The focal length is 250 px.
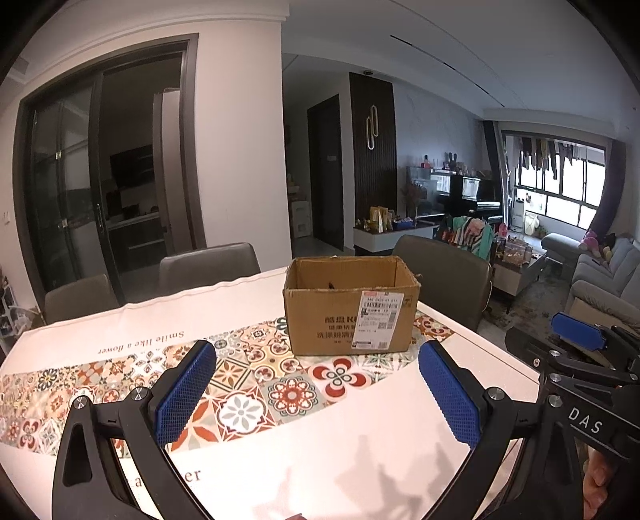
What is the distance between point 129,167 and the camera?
2.55 meters

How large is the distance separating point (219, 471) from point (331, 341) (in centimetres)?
29.9

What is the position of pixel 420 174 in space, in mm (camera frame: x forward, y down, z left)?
(2970, -1334, -1410)

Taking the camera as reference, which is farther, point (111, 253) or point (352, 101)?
point (352, 101)

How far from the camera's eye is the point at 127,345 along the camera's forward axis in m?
0.47

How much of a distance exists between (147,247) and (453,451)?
3679mm

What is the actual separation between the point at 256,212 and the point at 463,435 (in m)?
1.64

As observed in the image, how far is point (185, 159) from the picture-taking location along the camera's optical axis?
124.3cm

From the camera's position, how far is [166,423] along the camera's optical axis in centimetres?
6.2

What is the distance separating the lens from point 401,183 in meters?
2.97

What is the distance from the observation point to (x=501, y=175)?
3416 millimetres

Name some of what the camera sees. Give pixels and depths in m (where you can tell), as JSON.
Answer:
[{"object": "bench", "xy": [360, 460], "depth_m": 0.254}, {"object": "white tablecloth", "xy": [328, 440], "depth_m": 0.290}, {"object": "grey sofa", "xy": [600, 280]}]

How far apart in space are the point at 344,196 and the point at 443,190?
1.64 m

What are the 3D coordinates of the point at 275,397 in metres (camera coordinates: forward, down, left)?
(0.369, 0.208, 0.069)

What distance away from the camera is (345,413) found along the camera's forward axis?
33.4 cm

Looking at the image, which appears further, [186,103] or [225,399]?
[186,103]

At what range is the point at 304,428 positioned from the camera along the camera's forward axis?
31.2 centimetres

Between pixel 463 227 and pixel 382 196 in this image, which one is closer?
pixel 463 227
